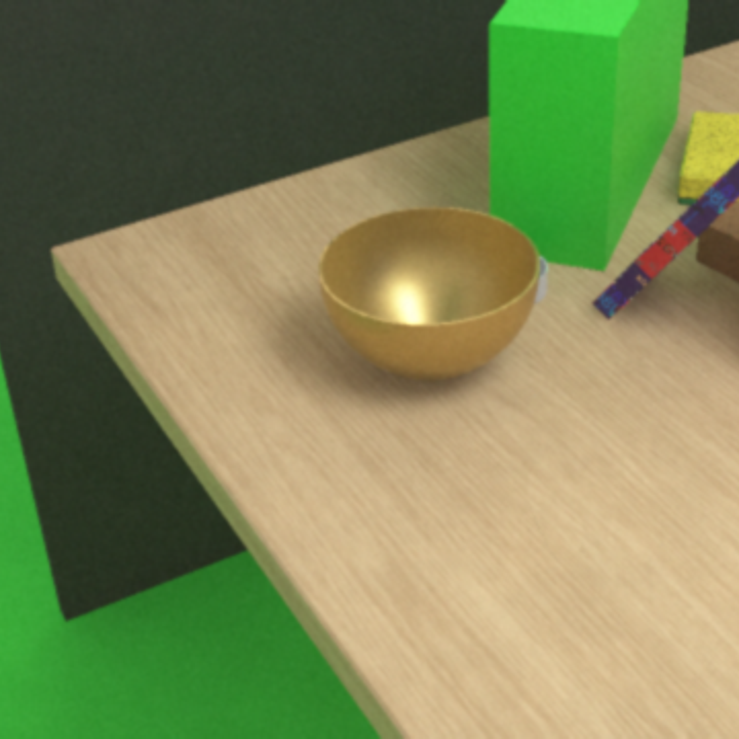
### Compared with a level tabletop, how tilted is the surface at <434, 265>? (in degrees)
60°

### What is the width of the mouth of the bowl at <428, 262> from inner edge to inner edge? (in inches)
5 in

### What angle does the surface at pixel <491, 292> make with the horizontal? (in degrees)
53°

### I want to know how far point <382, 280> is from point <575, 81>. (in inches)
7 in

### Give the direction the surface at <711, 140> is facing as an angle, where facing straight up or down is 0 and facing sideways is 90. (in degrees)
0°

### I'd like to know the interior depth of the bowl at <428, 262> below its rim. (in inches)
3 in

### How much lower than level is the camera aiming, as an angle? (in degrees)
36°

